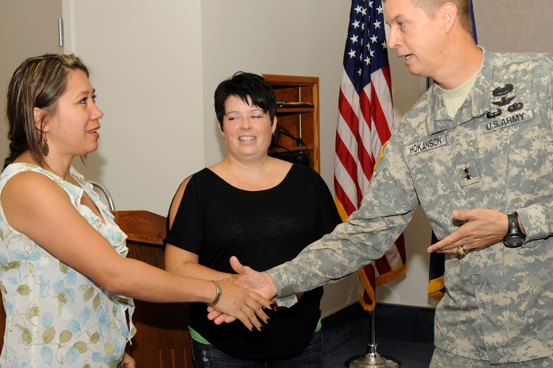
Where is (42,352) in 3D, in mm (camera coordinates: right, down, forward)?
(-572, 413, 1566)

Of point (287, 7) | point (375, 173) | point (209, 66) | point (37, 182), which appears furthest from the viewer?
point (287, 7)

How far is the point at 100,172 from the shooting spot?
3425 mm

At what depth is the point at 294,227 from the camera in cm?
214

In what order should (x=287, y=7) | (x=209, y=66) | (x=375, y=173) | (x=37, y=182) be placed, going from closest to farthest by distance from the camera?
(x=37, y=182)
(x=375, y=173)
(x=209, y=66)
(x=287, y=7)

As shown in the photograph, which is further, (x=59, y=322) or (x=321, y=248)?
(x=321, y=248)

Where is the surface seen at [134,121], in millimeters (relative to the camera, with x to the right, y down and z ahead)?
(-726, -322, 3304)

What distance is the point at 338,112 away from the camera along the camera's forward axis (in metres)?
3.90

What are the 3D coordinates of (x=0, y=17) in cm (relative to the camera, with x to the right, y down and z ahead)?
(-153, -93, 363)

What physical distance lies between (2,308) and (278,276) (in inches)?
39.1

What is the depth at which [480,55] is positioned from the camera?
1.79 meters

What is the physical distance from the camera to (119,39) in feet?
10.9

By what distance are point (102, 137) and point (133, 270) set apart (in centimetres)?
191

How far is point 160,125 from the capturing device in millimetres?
3233

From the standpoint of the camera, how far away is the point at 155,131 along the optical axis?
3.24 meters

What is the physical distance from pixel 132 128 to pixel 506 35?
2469 mm

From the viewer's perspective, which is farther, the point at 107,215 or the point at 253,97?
the point at 253,97

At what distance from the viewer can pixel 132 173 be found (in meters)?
3.32

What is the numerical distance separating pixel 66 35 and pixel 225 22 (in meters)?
0.89

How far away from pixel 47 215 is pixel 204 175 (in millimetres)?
728

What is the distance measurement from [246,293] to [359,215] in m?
0.43

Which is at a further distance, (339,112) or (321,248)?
(339,112)

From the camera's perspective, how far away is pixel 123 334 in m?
1.79
